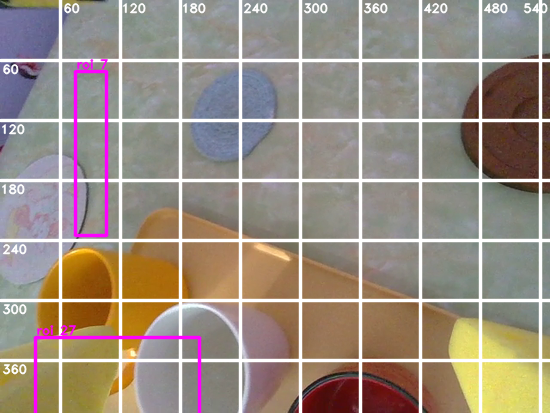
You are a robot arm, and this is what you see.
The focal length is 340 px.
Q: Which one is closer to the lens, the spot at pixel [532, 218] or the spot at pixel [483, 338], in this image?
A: spot at pixel [483, 338]
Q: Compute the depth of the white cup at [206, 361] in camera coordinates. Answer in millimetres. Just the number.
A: 257
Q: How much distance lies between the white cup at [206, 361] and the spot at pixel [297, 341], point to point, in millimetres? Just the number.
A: 74
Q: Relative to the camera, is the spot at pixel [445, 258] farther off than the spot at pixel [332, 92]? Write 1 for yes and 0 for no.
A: 0
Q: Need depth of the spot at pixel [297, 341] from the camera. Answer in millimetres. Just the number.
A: 276
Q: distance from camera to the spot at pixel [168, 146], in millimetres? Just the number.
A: 392
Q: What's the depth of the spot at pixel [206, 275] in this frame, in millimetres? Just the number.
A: 324
